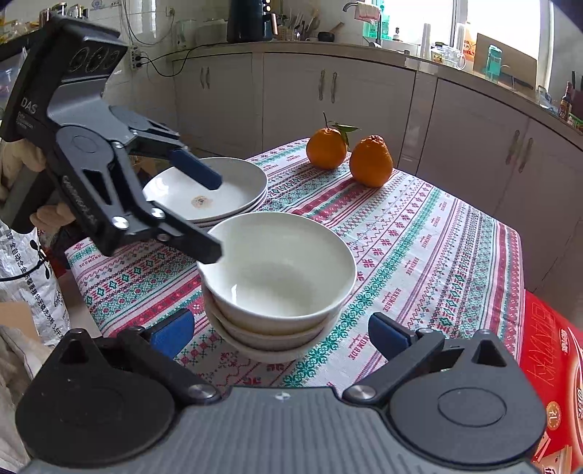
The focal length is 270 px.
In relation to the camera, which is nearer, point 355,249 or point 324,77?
point 355,249

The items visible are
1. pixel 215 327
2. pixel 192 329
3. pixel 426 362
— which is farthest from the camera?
pixel 215 327

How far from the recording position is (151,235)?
0.131m

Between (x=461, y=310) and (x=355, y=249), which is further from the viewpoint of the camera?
(x=355, y=249)

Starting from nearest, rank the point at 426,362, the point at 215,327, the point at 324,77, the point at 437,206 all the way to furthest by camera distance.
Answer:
the point at 426,362
the point at 215,327
the point at 437,206
the point at 324,77

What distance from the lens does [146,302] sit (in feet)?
0.859

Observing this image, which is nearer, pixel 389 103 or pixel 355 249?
pixel 355 249

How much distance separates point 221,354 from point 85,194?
178mm

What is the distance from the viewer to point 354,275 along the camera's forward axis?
167mm

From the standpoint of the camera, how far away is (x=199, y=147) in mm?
1780

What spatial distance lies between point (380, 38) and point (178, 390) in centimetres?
156.9

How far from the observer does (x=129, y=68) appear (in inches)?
48.91

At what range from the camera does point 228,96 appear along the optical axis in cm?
137.7

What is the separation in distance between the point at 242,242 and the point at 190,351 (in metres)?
0.111

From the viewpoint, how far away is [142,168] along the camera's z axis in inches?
41.08

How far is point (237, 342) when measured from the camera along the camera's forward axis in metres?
0.178

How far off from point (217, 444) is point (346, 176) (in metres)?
0.511

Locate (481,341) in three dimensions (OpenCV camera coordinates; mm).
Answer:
(71, 32, 73)

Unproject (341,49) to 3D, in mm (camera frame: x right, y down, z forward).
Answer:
(240, -818, 862)

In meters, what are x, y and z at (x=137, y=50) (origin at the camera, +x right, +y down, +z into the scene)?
(-0.924, -1.277, 1.189)

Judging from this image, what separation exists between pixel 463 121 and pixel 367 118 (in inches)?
16.01

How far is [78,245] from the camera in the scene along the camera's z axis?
319 millimetres

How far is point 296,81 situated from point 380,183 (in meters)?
0.927
